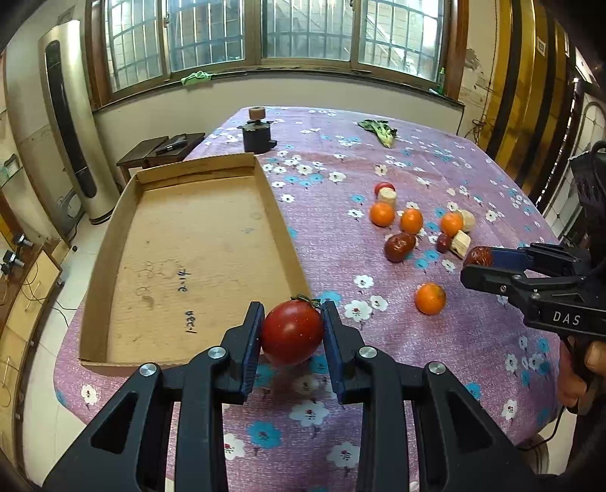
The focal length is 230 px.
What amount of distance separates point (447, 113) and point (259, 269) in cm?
165.0

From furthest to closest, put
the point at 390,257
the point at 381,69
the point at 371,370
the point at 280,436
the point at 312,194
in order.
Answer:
the point at 381,69 > the point at 312,194 > the point at 390,257 > the point at 280,436 > the point at 371,370

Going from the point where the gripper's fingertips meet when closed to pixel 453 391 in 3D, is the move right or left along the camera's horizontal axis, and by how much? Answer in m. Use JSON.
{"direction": "right", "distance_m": 0.052}

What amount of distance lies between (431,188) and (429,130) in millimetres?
501

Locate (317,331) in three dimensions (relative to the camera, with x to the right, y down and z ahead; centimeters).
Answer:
(1.2, 3.8, 10.1)

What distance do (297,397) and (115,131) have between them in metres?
2.111

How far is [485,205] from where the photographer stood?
0.328 m

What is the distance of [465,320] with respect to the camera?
0.194 m

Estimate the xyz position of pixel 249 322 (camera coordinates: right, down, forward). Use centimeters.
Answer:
(-1.9, 3.3, 9.9)

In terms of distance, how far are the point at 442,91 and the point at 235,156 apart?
154.1 centimetres

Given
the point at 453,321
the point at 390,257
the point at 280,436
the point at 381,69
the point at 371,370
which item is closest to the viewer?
the point at 371,370

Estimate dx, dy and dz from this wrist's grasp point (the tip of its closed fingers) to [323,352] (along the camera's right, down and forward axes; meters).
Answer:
(0.027, 0.054, 0.053)

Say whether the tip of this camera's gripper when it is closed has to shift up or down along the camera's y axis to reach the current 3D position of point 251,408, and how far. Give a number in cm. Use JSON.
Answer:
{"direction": "down", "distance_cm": 8.6}

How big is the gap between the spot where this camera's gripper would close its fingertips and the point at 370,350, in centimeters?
6.1

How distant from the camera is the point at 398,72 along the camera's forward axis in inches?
41.79

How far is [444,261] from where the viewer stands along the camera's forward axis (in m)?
0.252

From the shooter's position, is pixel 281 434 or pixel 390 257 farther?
pixel 390 257

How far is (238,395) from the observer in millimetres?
65

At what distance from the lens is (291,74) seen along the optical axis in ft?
3.593

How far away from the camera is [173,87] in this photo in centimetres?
113.2

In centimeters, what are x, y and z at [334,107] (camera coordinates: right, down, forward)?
(26.1, -85.5, 122.1)

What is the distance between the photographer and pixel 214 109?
1.259 meters

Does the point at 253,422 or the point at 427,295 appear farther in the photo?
the point at 427,295

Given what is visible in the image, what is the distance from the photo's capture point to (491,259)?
5.48 inches

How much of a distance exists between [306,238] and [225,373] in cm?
21.6

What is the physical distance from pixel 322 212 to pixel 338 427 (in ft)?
0.837

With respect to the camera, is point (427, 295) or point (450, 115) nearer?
point (427, 295)
